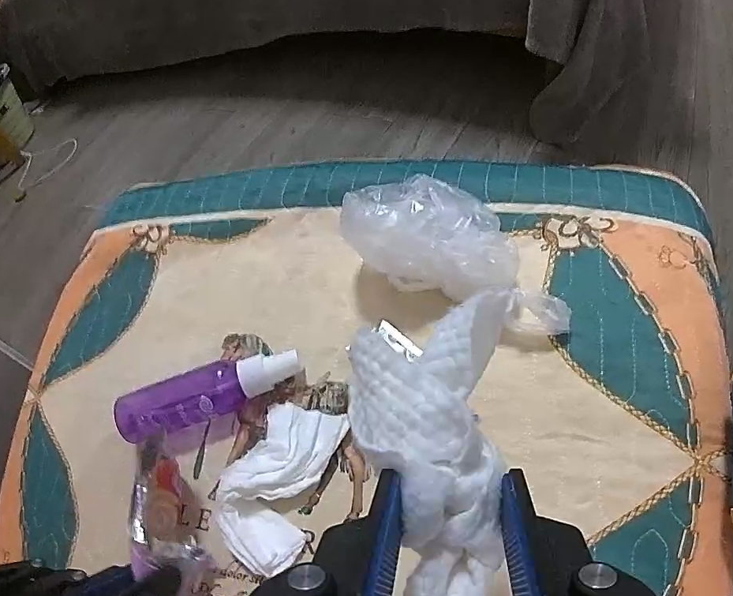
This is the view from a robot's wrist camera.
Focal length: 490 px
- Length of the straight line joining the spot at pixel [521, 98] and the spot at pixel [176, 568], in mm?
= 812
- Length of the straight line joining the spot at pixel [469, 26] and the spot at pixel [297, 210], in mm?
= 484
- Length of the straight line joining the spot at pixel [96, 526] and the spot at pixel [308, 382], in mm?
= 180
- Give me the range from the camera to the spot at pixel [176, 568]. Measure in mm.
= 204
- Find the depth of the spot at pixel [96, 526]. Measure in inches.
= 10.4
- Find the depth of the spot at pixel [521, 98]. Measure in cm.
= 75.7
